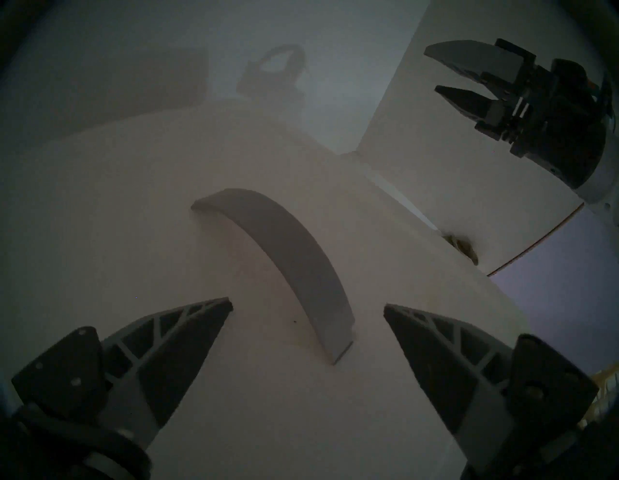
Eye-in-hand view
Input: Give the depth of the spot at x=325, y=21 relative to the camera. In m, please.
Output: 0.336 m
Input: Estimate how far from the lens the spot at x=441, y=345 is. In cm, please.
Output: 7.1 cm
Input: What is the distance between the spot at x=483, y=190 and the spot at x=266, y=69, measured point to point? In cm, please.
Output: 52.4 cm
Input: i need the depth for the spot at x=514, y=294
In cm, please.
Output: 51.3 cm
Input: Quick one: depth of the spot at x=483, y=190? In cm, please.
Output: 50.2 cm
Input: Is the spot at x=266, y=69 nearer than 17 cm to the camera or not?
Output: no
